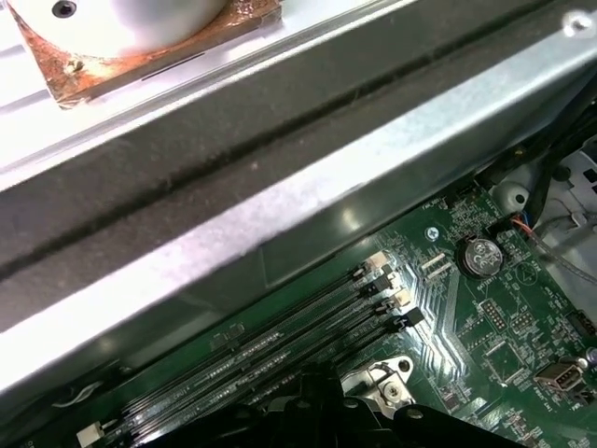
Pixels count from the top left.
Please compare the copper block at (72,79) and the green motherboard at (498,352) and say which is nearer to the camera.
green motherboard

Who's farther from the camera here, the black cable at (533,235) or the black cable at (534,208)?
black cable at (534,208)

